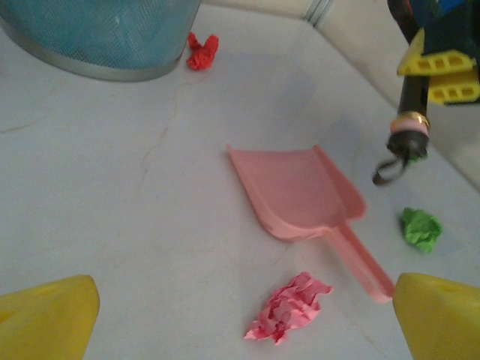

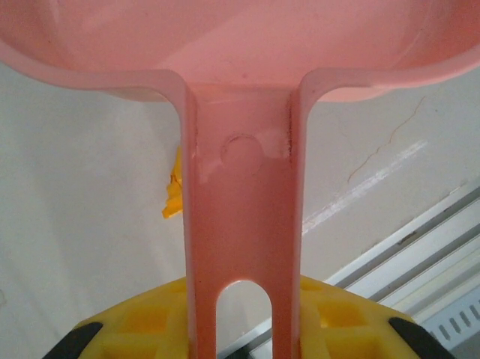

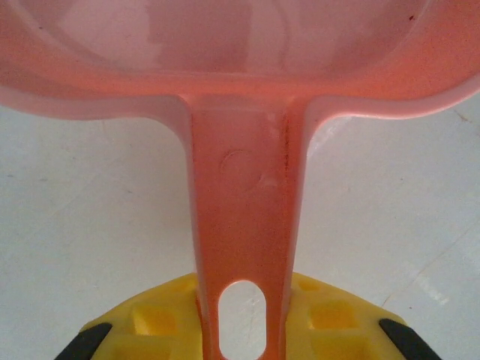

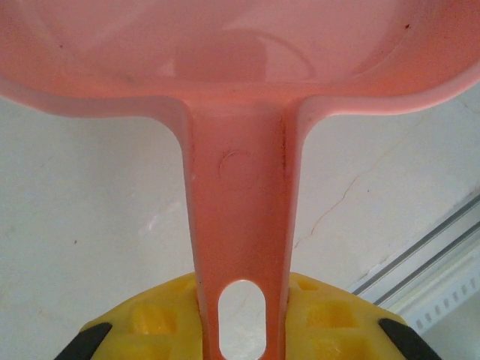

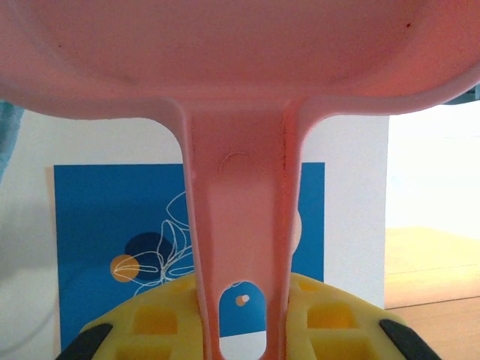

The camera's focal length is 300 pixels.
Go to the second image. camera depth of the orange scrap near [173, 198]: 8.9 inches.
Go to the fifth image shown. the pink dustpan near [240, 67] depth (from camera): 3.6 inches.
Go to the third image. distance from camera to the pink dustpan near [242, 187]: 2.7 inches.
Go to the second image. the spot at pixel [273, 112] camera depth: 2.7 inches.
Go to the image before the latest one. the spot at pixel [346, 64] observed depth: 3.7 inches.
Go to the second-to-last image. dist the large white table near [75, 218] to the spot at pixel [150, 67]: 3.6 inches.
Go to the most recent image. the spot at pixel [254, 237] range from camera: 2.9 inches.
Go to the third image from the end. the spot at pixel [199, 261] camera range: 2.8 inches.
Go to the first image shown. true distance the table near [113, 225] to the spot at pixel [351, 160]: 13.2 inches.
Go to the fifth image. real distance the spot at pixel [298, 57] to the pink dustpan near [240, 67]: 0.7 inches.
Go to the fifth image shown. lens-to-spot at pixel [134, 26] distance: 3.4 inches.
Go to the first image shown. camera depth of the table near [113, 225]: 9.3 inches.
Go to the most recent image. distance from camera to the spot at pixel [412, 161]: 70.2 inches.
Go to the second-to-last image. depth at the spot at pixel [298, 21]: 3.6 inches.
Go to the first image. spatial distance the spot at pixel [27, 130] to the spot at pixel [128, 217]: 4.7 inches.
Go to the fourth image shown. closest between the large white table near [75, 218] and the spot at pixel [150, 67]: The spot at pixel [150, 67].
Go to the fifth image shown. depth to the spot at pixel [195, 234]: 2.7 inches.
